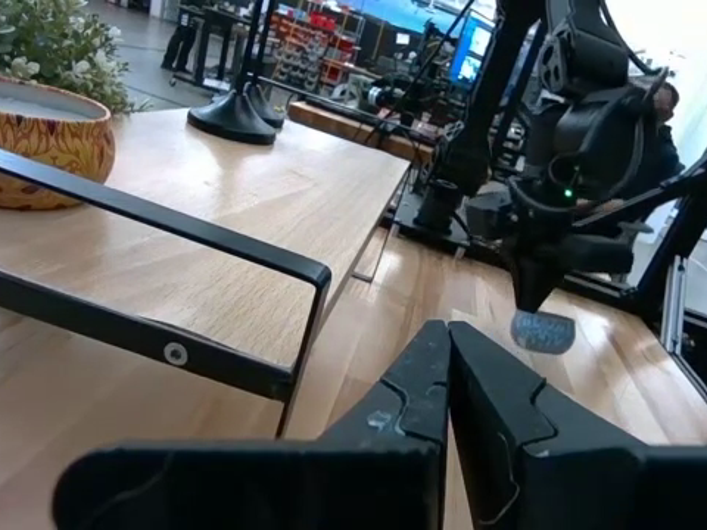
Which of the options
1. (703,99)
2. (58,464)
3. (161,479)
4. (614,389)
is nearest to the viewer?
(161,479)

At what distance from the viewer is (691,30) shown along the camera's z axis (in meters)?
3.168

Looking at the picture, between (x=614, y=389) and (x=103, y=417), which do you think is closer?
(x=103, y=417)

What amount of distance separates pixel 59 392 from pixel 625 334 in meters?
0.670

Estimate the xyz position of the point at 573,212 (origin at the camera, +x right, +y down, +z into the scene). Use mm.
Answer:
(191, -45, 396)

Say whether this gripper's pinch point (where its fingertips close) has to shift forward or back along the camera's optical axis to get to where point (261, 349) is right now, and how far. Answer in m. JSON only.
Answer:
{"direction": "forward", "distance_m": 0.060}

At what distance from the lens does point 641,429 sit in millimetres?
436

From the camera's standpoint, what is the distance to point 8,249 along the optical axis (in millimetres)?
187

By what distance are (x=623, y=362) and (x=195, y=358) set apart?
0.571 m

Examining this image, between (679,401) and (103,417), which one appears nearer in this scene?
(103,417)

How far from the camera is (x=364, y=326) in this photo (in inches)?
18.74

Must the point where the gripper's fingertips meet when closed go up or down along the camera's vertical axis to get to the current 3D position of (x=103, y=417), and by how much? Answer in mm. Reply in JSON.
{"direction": "down", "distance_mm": 64}

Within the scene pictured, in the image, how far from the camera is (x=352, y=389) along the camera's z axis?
1.228 ft

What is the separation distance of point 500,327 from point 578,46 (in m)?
0.306

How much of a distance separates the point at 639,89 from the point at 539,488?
39.5cm

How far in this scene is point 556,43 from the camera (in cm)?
39.2

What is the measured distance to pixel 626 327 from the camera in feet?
2.253

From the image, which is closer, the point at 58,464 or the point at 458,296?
the point at 58,464

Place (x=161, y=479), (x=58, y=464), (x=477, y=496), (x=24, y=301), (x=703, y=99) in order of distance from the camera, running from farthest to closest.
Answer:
(x=703, y=99) > (x=58, y=464) > (x=24, y=301) > (x=477, y=496) > (x=161, y=479)

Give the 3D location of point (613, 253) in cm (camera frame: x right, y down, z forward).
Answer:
(23.0, -1.0, 39.9)

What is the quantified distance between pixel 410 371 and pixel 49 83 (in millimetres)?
363

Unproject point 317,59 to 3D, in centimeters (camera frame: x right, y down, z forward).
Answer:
(-23.9, -140.6, 330.9)

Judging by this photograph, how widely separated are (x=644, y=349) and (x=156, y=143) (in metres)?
0.644

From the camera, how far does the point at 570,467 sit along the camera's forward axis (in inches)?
1.70

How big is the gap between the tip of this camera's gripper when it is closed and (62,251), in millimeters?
160

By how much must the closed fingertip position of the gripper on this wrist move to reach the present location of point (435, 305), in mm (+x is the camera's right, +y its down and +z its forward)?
(75, 28, 447)

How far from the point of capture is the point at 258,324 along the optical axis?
180mm
